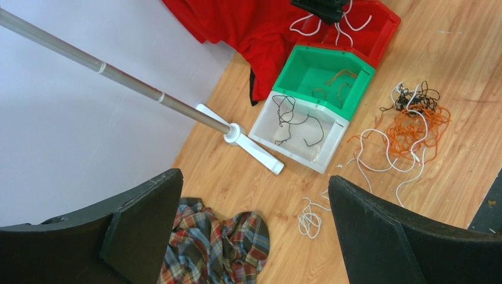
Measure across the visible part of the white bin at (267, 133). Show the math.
Actual size ≈ 18.3 cm
Edge pixels: (261, 110), (336, 146)
Apparent size = √((336 - 261)² + (146 - 110)²) = 83 px
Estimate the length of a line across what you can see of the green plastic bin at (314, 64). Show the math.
Actual size ≈ 18.4 cm
Edge pixels: (287, 61), (364, 92)
Apparent size = √((364 - 287)² + (92 - 61)²) = 83 px
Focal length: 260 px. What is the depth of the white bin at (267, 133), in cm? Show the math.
Distance = focal length × actual size / apparent size = 260 × 18.3 / 83 = 57.3 cm
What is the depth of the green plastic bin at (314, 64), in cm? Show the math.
Distance = focal length × actual size / apparent size = 260 × 18.4 / 83 = 57.6 cm
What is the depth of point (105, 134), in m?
0.65
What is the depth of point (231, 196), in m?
0.66
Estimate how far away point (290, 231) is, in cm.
54.7
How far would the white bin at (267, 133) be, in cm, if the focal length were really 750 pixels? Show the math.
Distance = focal length × actual size / apparent size = 750 × 18.3 / 83 = 165.4 cm
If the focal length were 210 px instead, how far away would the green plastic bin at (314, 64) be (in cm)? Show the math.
Distance = focal length × actual size / apparent size = 210 × 18.4 / 83 = 46.6 cm
